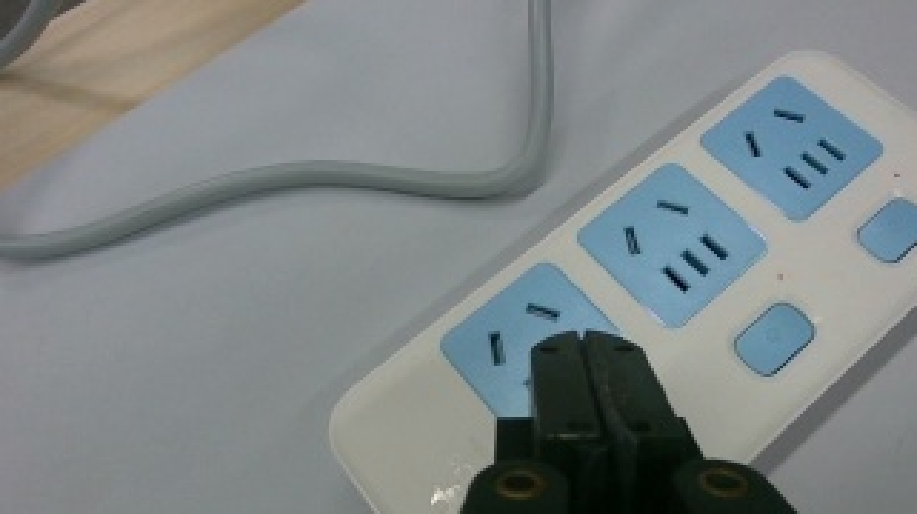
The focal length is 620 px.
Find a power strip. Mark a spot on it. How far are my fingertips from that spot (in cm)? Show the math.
Where the fingertips would meet: pixel (584, 381), depth ≈ 11.4 cm
Power strip: pixel (764, 247), depth ≈ 14.8 cm
Ahead = object depth - fingertip depth = 14.8 - 11.4 = 3.4 cm
Right of the fingertips ≈ 4.6 cm
Down from the fingertips ≈ -3.0 cm
Distance = √(ahead² + right² + down²) = √(3.4² + 4.6² + (-3.0)²) = 6.5 cm
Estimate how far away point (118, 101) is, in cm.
25.3
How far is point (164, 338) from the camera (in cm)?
18.4
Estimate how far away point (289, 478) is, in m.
0.17
